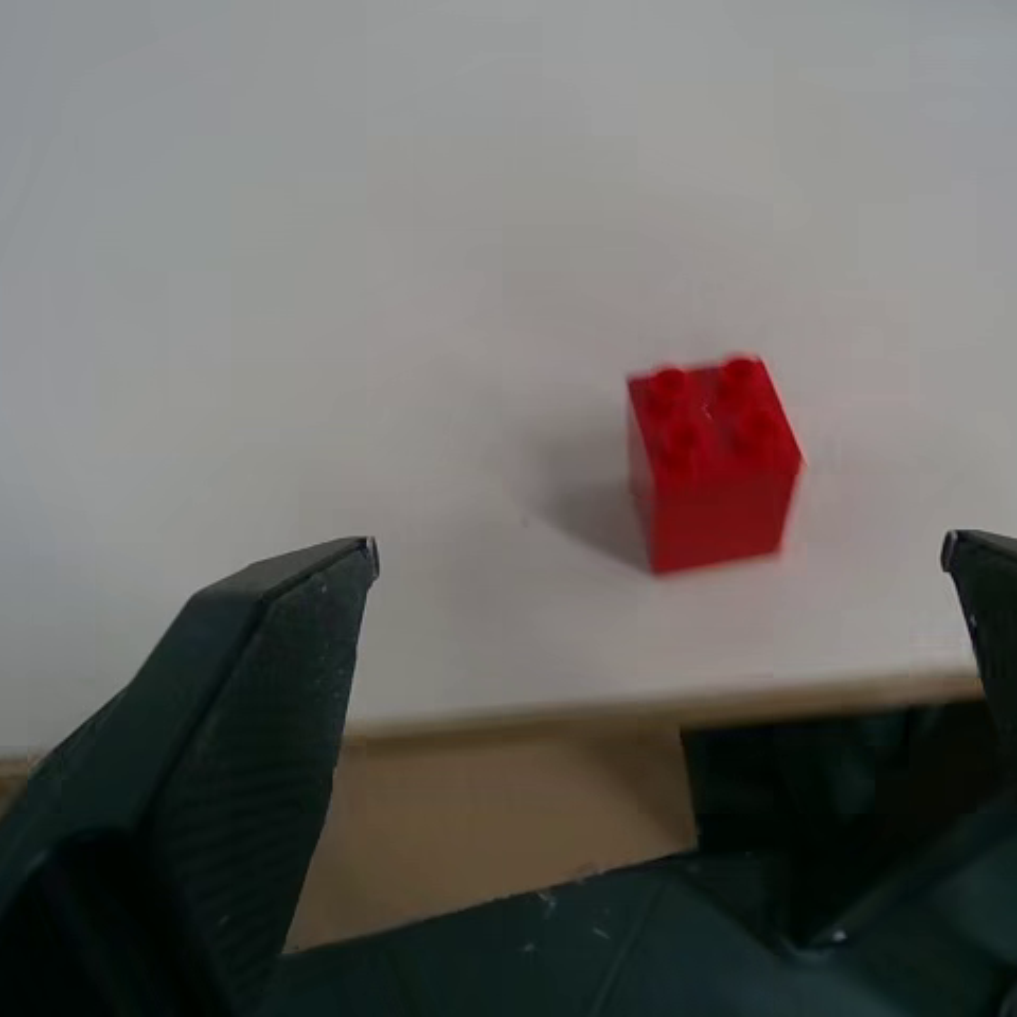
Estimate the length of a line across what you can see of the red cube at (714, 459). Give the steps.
True size ~ 4.2 cm
Edge pixels: (698, 368), (733, 559)
Apparent size = sqrt((733 - 698)**2 + (559 - 368)**2) = 194 px
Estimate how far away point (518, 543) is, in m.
0.19
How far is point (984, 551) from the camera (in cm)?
9.4
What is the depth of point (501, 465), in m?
0.21
